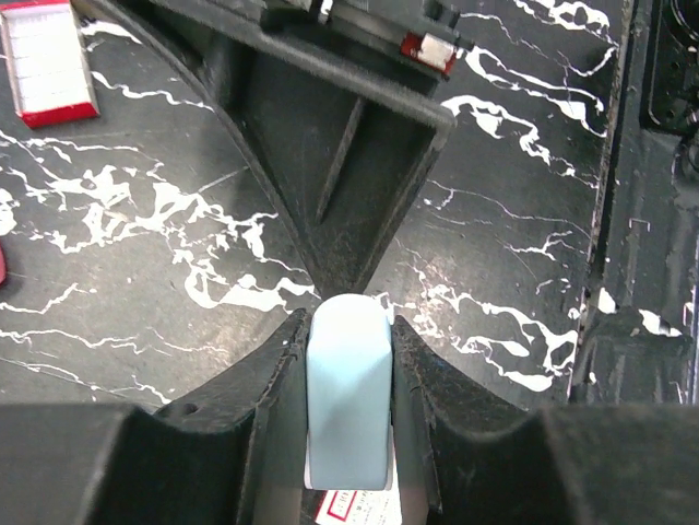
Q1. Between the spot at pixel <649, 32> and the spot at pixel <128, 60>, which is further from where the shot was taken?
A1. Of the spot at pixel <128, 60> and the spot at pixel <649, 32>, the one farther from the camera is the spot at pixel <649, 32>.

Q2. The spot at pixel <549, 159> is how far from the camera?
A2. The distance from the camera to the spot at pixel <549, 159> is 29.4 centimetres.

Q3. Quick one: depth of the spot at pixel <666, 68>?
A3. The depth of the spot at pixel <666, 68> is 31.9 centimetres.

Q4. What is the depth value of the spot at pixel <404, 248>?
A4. The range from the camera to the spot at pixel <404, 248> is 26.7 centimetres.

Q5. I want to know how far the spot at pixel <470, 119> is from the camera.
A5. The spot at pixel <470, 119> lies at roughly 29.4 centimetres from the camera.

